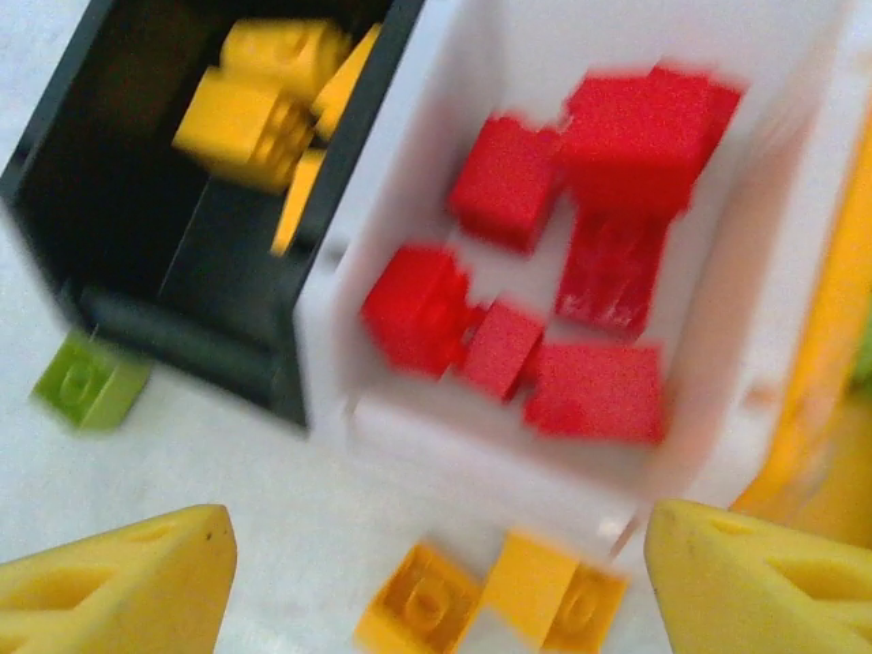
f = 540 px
Prompt: If the wrist turned the camera away from the lime green lego at (91, 384), would it be turning right or left?
Response: right

Prompt: To group a napkin with the white container at (745, 252), which side of the photo, left or right, should it be placed on?
Response: right

